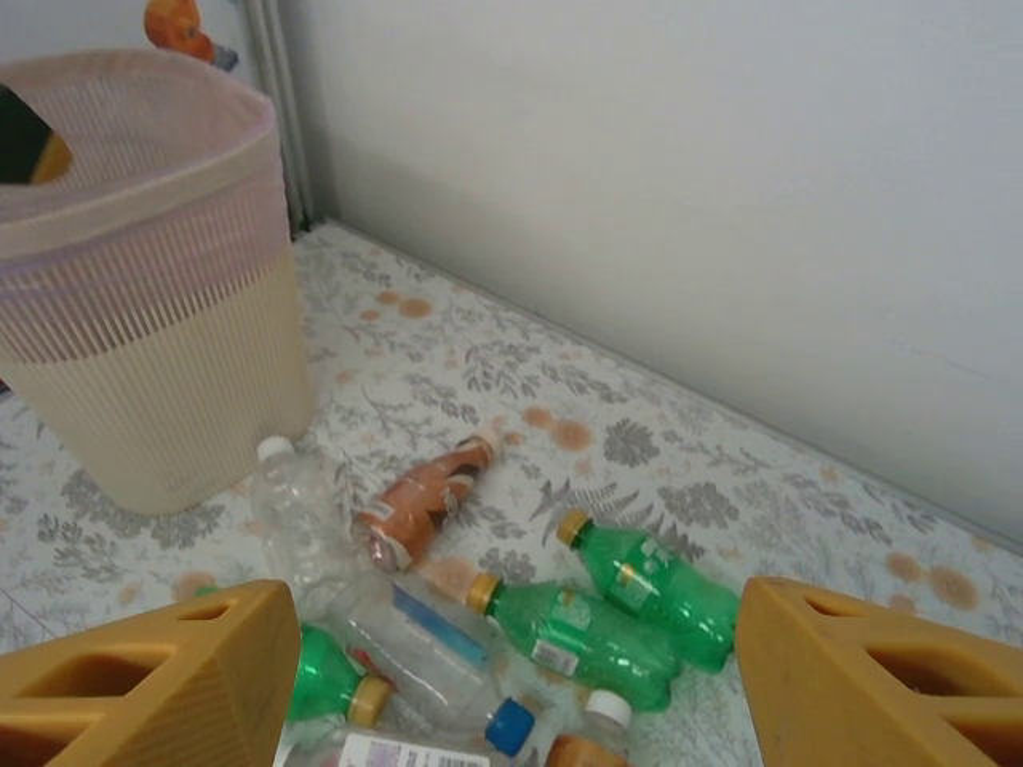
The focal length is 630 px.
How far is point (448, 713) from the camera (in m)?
0.419
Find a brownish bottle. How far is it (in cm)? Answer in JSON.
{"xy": [395, 528], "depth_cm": 48.8}
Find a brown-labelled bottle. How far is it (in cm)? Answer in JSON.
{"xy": [598, 743], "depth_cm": 39.6}
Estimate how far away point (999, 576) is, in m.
0.551
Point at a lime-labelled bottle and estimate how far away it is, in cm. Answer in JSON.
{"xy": [651, 584], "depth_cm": 46.6}
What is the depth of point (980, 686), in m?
0.066
